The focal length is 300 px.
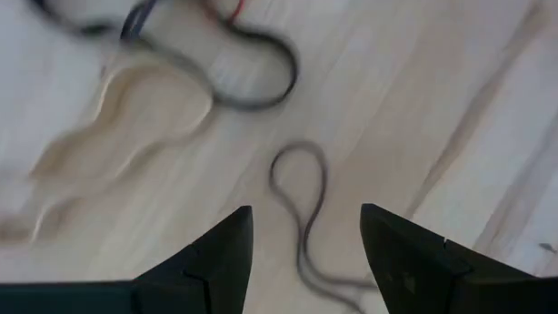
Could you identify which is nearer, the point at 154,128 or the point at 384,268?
the point at 384,268

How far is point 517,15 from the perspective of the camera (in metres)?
0.185

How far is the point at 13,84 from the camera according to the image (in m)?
0.159

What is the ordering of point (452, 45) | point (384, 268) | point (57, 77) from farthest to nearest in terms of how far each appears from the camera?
point (452, 45) → point (57, 77) → point (384, 268)

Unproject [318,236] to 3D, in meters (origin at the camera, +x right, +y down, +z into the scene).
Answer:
(0.023, 0.047, 0.174)

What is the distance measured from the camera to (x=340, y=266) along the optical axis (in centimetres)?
17.6

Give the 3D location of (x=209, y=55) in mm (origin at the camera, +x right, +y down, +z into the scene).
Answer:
(-40, -58, 168)

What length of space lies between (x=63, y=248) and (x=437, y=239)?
186 mm

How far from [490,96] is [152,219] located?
0.218m

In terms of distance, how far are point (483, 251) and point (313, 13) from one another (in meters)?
0.181

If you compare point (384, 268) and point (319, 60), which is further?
point (319, 60)

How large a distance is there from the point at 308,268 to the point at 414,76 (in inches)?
5.19

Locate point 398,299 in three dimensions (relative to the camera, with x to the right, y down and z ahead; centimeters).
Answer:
(3.3, 3.9, 7.9)

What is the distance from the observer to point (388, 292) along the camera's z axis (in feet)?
0.279

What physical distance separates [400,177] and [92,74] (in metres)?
0.187

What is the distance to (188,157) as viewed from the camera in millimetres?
167

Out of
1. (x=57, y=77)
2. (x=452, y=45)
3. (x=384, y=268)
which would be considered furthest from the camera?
(x=452, y=45)

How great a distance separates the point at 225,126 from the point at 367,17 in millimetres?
107

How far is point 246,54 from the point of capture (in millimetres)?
170

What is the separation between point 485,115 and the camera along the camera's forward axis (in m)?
0.183

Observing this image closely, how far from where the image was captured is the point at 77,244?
16.2cm

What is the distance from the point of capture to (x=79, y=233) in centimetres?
16.2
